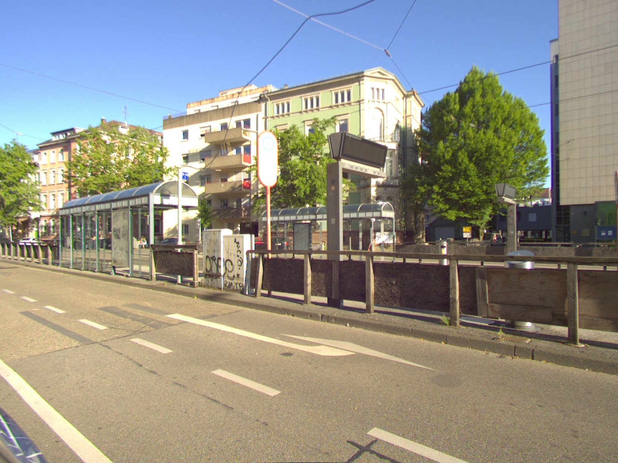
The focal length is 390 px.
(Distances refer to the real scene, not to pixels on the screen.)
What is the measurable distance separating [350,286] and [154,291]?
5644mm

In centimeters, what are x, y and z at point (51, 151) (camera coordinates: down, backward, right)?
(-1199, -5946, -3978)

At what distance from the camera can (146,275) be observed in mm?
13383

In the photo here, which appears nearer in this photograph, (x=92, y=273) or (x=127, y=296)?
(x=127, y=296)

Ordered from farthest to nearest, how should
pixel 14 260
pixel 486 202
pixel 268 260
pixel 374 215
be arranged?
pixel 486 202
pixel 14 260
pixel 374 215
pixel 268 260

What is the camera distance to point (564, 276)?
468cm

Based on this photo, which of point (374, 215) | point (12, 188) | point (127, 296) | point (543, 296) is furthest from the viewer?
point (12, 188)

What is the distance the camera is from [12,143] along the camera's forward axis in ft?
185

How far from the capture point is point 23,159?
5638 cm

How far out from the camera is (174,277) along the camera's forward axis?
12776 millimetres

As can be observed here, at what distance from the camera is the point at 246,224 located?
46.6 metres

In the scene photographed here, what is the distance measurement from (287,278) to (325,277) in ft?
3.23

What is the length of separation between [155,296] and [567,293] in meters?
8.25

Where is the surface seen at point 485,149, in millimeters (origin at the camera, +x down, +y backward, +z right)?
(-5772, -27791, 12704)

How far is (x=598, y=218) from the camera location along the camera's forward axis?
105 ft

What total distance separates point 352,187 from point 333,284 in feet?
82.0

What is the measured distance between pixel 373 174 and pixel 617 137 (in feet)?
110

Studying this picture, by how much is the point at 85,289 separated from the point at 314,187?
2118 cm

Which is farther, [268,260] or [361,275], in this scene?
[268,260]

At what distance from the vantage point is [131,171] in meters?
46.9

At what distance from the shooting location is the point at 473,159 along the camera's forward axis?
28.4 metres

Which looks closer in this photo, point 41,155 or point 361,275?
point 361,275

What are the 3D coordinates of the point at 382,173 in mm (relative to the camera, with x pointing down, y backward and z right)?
(-1210, -8178, 1552)
